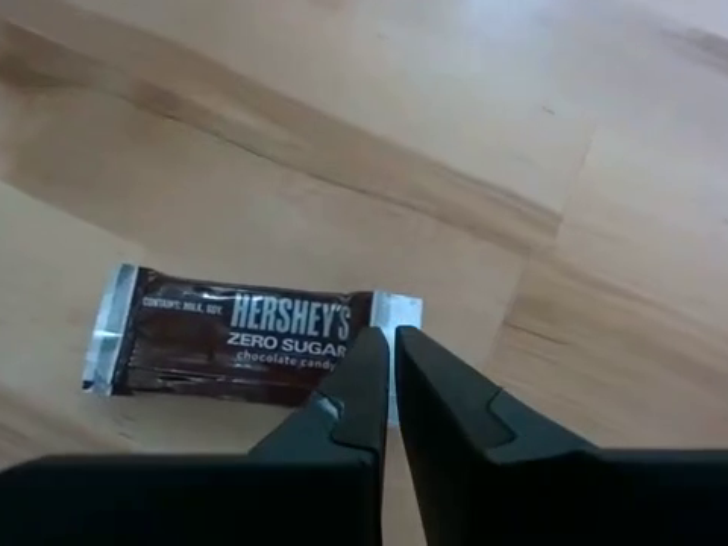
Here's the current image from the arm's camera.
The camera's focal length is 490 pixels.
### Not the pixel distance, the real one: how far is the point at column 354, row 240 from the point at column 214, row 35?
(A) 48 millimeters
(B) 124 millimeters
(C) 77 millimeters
(C)

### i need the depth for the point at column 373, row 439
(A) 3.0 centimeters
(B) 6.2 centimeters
(B)

